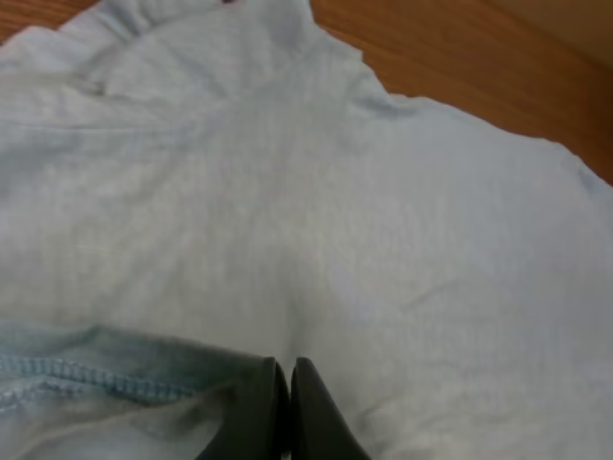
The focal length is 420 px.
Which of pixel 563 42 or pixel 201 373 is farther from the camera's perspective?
pixel 563 42

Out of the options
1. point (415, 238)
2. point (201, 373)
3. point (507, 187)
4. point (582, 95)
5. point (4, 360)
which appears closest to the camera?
point (4, 360)

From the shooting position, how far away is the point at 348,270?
0.679 feet

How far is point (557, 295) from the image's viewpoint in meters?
0.311

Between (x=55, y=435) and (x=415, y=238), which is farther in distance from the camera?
(x=415, y=238)

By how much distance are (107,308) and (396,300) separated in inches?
5.55

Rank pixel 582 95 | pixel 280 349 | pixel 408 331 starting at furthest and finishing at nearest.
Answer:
pixel 582 95
pixel 408 331
pixel 280 349

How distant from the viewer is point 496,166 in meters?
0.307

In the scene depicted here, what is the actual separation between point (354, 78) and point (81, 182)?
140 millimetres

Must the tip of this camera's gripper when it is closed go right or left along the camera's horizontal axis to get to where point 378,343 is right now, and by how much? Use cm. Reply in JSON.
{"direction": "right", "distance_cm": 4.0}

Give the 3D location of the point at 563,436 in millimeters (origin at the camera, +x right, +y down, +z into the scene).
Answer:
(166, 133, 272)

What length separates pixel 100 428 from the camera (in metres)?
0.130

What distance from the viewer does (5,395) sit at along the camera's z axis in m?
0.118

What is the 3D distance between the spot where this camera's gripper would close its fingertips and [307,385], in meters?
0.019

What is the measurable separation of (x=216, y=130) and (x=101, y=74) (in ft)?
0.159

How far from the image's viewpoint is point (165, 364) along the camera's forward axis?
0.146 m

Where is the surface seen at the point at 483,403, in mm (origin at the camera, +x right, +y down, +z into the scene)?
(100, 98, 238)

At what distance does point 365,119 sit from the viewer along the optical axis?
235mm

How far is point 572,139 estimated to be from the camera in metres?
0.398

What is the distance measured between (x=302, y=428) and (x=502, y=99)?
1.150ft

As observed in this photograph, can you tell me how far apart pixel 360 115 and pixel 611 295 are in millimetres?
286

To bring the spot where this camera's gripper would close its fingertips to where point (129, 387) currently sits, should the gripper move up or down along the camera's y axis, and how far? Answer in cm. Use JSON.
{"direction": "down", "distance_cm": 2.0}

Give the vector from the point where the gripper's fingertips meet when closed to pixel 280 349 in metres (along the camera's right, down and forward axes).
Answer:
(-0.006, 0.017, 0.081)

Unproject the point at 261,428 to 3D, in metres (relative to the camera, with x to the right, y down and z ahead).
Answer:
(-0.007, 0.030, 0.063)

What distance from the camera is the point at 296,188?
200 mm

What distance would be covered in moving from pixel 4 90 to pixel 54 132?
0.72 inches

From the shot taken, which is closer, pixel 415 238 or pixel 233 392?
pixel 233 392
